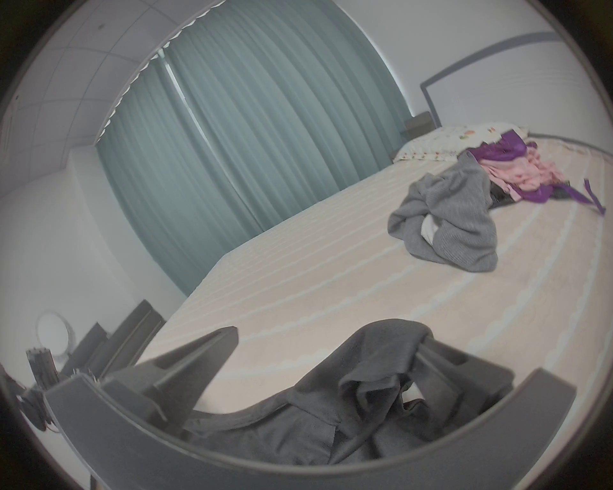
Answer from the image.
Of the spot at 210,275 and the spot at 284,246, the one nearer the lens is the spot at 284,246.
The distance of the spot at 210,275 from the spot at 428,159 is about 142 cm.
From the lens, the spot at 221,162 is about 127 cm away.
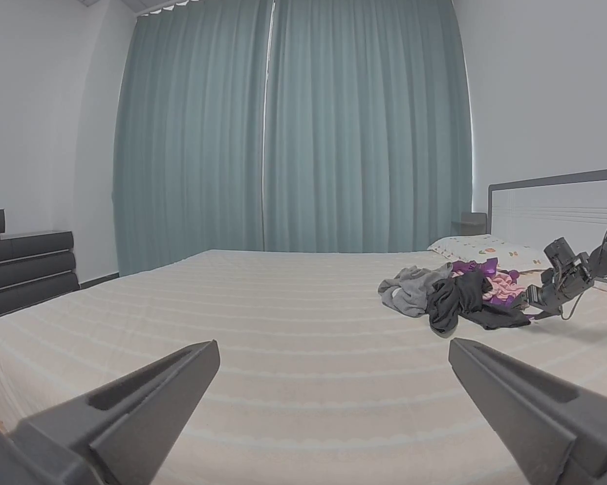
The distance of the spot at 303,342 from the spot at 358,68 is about 205 cm.
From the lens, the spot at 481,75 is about 135 cm away.
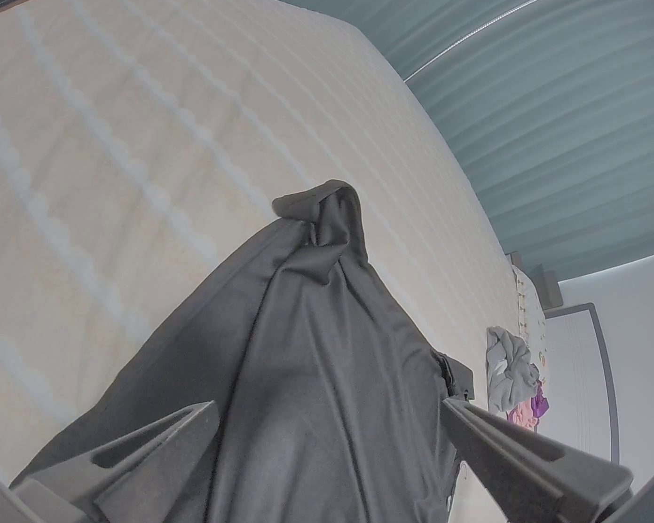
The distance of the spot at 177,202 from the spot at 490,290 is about 85 cm.
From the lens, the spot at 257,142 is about 25 cm away.
